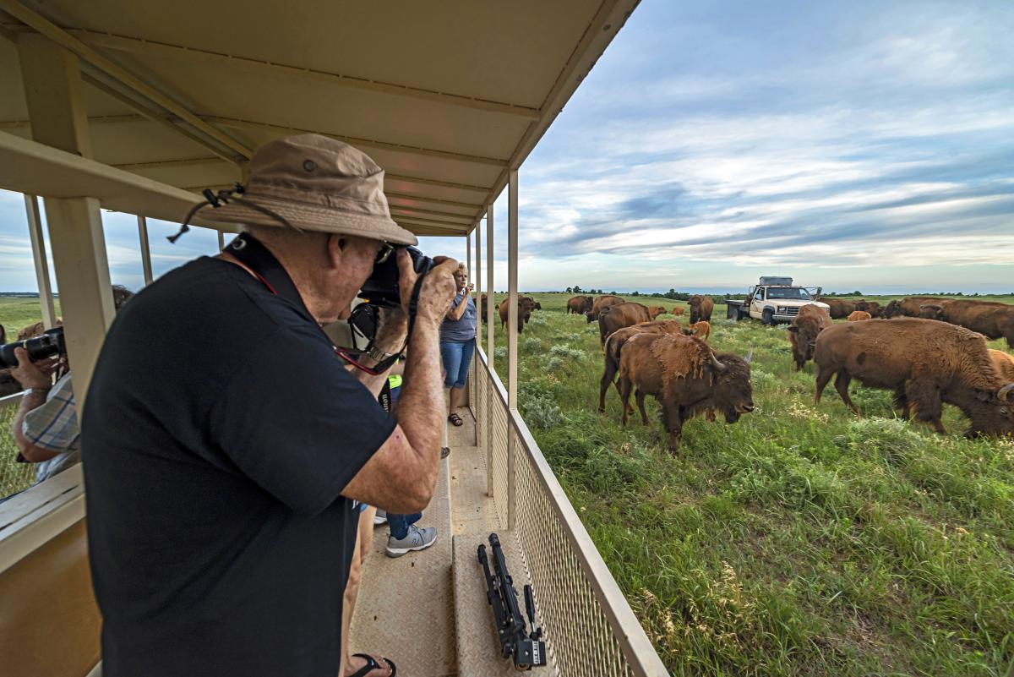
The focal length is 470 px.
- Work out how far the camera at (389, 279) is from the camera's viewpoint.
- 94.6 cm
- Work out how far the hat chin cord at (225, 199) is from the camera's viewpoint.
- 71.2 cm
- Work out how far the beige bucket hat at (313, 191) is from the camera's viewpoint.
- 72.0 cm
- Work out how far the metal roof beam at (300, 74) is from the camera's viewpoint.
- 120.5 cm
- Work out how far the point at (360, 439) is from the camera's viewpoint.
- 61.0 cm
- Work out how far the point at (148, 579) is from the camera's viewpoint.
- 63.2 cm
